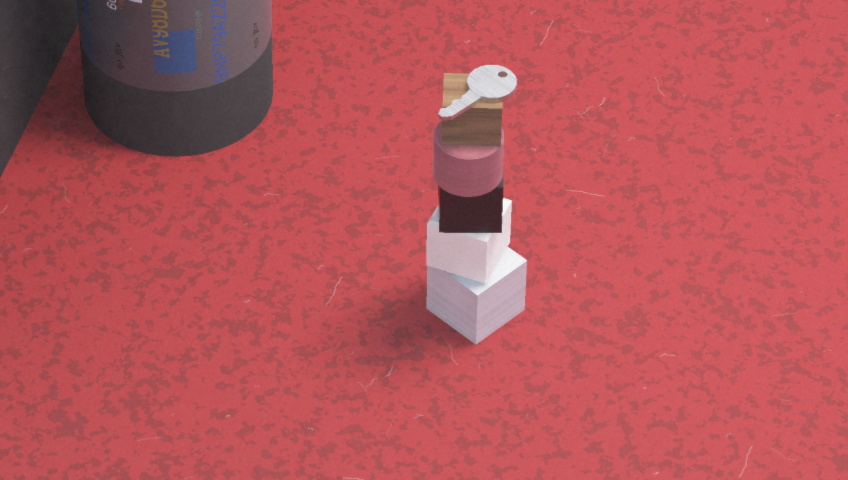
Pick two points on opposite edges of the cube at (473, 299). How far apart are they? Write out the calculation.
Physical size ≈ 4.3 cm
Edge pixels: (429, 310), (525, 287)
Apparent size = sqrt((525 - 429)^2 + (310 - 287)^2) = 99 px
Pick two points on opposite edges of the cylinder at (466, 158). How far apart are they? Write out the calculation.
Physical size ≈ 2.8 cm
Edge pixels: (433, 157), (502, 160)
Apparent size = sqrt((502 - 433)^2 + (160 - 157)^2) = 69 px
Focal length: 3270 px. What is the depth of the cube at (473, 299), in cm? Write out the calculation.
Distance from the camera = focal length * physical size / apparent size = 3270 * 4.3 / 99 = 142.0 cm
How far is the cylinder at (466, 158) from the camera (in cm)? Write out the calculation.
Distance from the camera = focal length * physical size / apparent size = 3270 * 2.8 / 69 = 132.7 cm
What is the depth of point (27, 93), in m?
1.501
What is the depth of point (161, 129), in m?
1.484
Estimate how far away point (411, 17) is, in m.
1.567
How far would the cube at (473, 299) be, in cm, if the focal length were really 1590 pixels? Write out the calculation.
Distance from the camera = focal length * physical size / apparent size = 1590 * 4.3 / 99 = 69.1 cm
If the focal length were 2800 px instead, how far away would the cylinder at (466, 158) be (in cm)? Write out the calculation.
Distance from the camera = focal length * physical size / apparent size = 2800 * 2.8 / 69 = 113.6 cm
